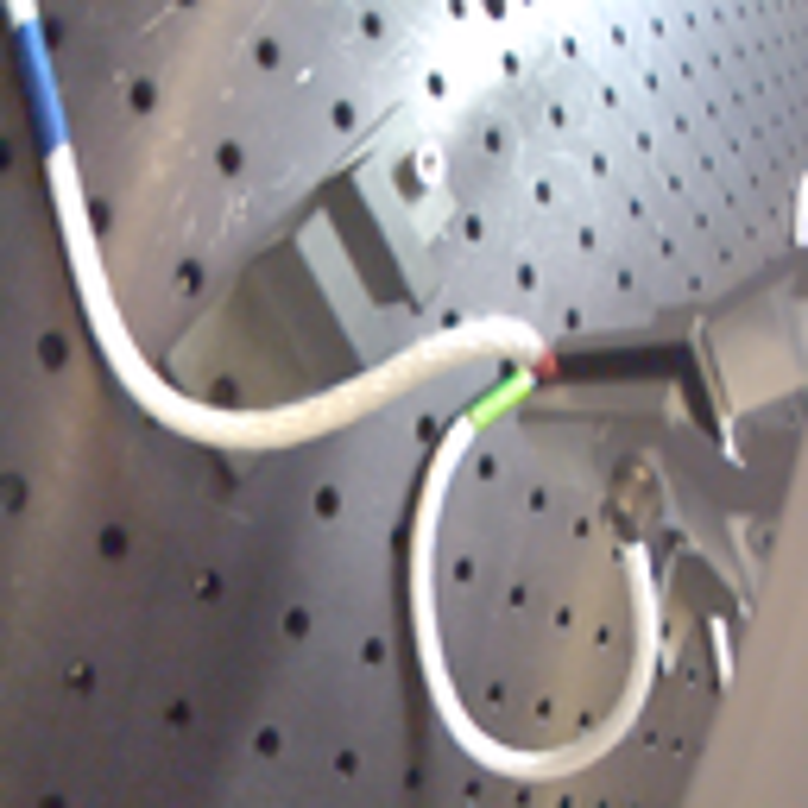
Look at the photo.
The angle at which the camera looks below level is 55 degrees.
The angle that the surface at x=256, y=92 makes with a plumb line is 90 degrees.
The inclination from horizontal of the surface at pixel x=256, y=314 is 1 degree.
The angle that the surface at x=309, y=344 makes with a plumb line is 0 degrees.
